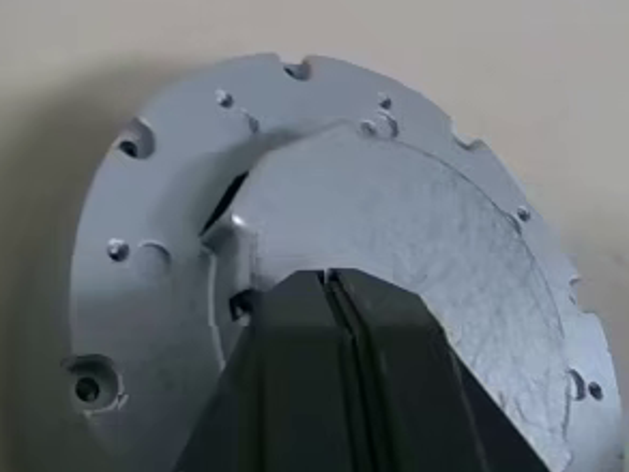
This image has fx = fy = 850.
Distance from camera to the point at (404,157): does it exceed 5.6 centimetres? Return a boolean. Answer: True
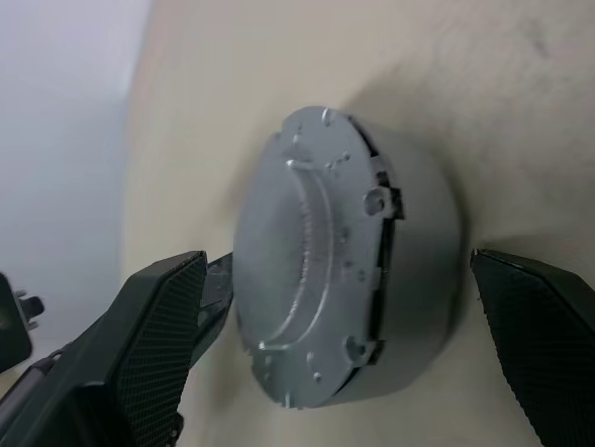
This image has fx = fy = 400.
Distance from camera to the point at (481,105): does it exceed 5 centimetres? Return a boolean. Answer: True
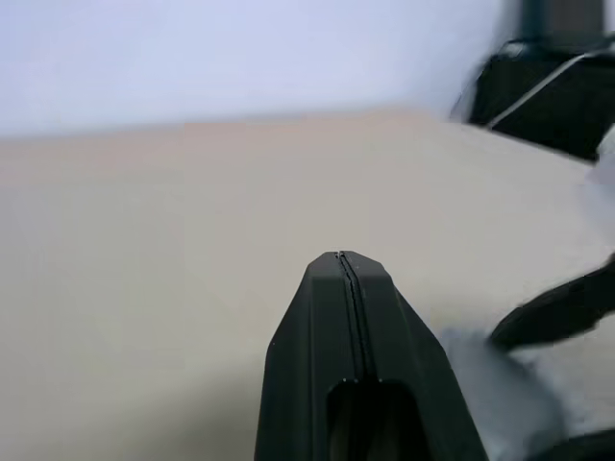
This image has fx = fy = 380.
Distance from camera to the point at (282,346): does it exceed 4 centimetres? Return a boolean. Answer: True
